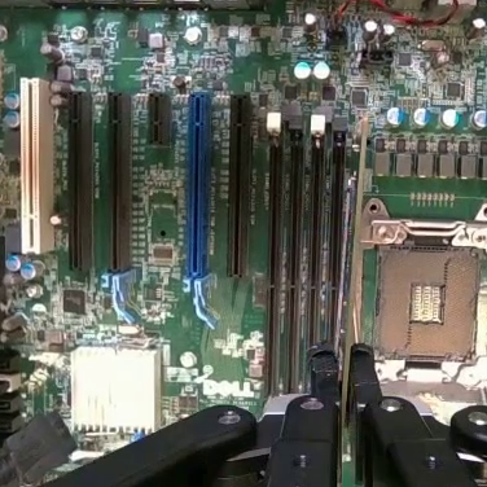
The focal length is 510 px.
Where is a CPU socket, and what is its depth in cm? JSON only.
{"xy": [430, 293], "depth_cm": 25.5}
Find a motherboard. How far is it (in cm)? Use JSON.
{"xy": [157, 228], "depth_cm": 26.1}
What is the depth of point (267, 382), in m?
0.260
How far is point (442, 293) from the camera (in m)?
0.254
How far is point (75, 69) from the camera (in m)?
0.256
